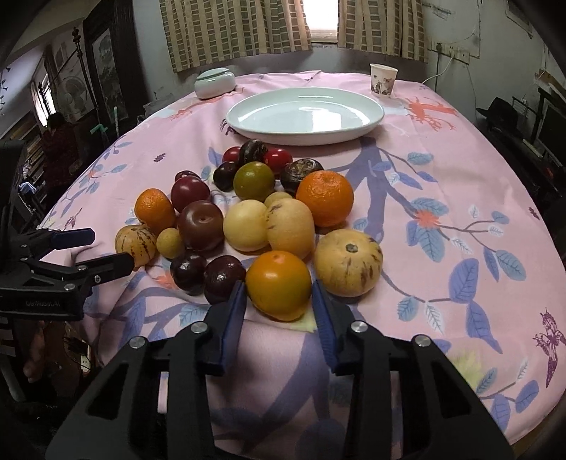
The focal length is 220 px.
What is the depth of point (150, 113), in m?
0.945
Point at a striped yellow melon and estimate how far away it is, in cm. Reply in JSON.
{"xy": [348, 262], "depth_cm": 11.9}
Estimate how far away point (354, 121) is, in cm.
30.2
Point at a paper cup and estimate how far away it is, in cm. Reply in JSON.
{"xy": [383, 80], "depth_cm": 38.2}
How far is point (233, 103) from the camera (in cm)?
45.6
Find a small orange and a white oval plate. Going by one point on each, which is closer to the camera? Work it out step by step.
Small orange: at (279, 283), depth: about 10.9 cm
White oval plate: at (304, 140), depth: about 23.7 cm
Depths: 10.9 < 23.7
Closer to the camera: small orange
